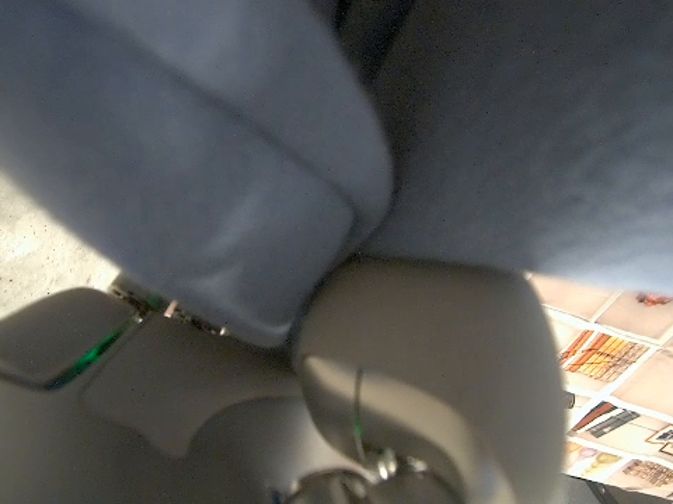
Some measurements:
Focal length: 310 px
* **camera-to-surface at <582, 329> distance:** 708 mm.
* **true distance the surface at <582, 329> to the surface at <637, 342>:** 123 mm.
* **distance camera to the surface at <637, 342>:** 736 mm.
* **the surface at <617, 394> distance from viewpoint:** 803 mm.
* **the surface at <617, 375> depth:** 778 mm.
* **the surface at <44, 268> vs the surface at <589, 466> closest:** The surface at <44, 268>.
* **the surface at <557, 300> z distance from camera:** 675 mm.
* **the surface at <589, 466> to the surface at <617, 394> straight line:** 263 mm.
